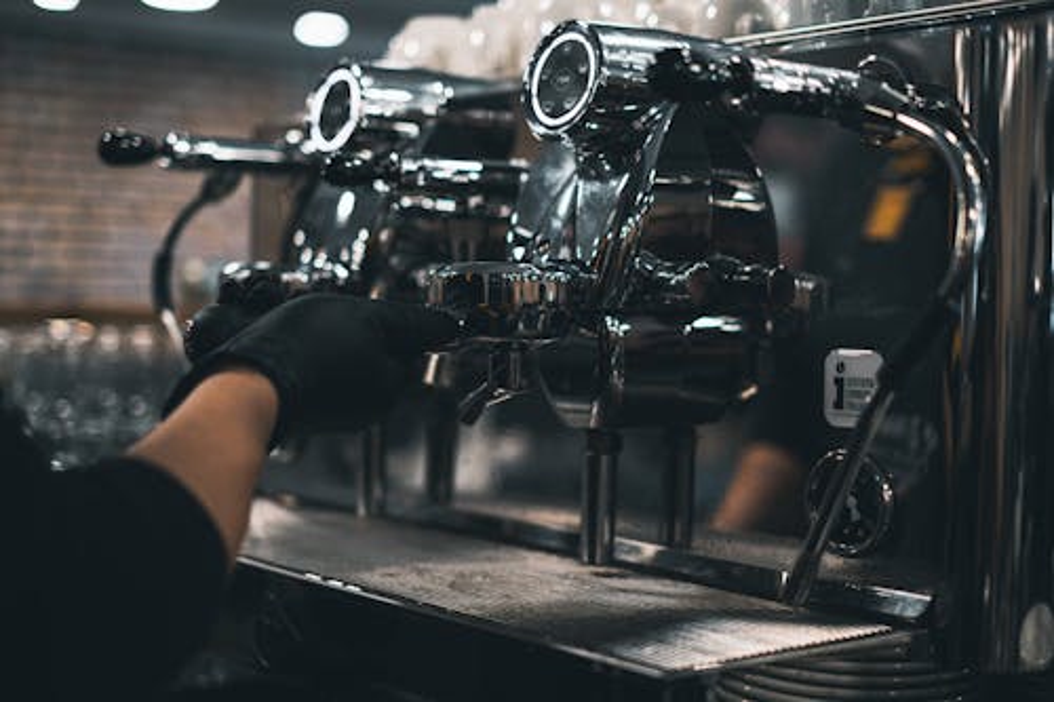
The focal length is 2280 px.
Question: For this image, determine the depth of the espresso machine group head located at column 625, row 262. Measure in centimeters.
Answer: I'd say 160.5 cm.

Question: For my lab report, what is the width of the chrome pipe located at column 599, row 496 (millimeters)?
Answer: Around 24 mm across.

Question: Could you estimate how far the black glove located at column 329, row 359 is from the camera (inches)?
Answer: Roughly 55.8 in.

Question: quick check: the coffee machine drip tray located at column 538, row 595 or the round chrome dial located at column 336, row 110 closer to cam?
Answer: Pretty sure it's the coffee machine drip tray.

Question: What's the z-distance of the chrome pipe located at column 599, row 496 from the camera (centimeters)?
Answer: It's 174.6 cm away.

